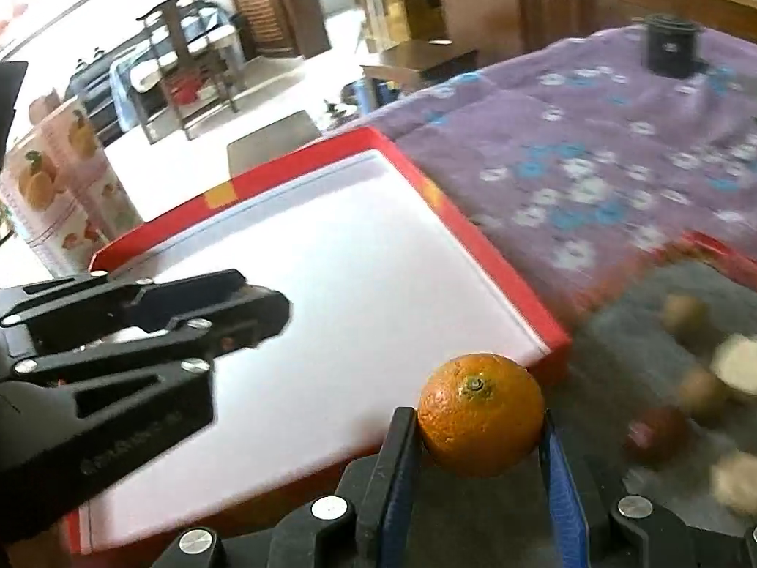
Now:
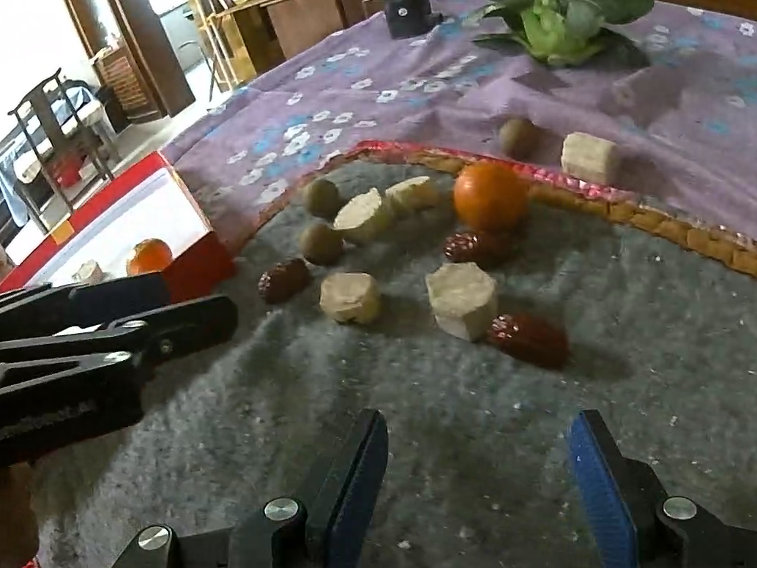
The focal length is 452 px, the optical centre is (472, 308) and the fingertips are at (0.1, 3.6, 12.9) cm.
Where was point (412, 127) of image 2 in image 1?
[748, 234]
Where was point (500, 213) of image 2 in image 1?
out of view
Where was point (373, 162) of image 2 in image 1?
[719, 273]
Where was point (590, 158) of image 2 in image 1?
out of view
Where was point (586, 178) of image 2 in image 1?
out of view
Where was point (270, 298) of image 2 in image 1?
[642, 455]
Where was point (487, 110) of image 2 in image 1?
out of view
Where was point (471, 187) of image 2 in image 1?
out of view
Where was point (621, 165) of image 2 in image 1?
out of view
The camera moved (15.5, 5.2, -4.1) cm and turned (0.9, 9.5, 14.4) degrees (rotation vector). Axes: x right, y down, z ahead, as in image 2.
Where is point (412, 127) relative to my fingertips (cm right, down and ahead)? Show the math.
Same point in image 1: (748, 234)
Lens distortion: too large to triangulate
Depth ≈ 30.0 cm
Right of the camera ≈ -4.3 cm
Down from the camera ≈ -12.8 cm
Offset = (right, down, depth) - fingertips = (-4.3, -12.8, 30.0) - (0.1, 3.6, 12.9) = (-4.4, -16.4, 17.1) cm
Would closing now pinch that exact spot? no
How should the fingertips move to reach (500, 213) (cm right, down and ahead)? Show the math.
Same point in image 1: out of view, so can't triangulate
Depth ≈ 20.6 cm
Right of the camera = (x - centre x) · depth / focal length = (500 - 472) · 20.6 / 452 = 1.3 cm
Down from the camera = (y - centre y) · depth / focal length = (213 - 308) · 20.6 / 452 = -4.3 cm
Offset = (right, down, depth) - fingertips = (1.3, -4.3, 20.6) - (0.1, 3.6, 12.9) = (1.2, -7.9, 7.7) cm
Would closing now pinch that exact spot? no
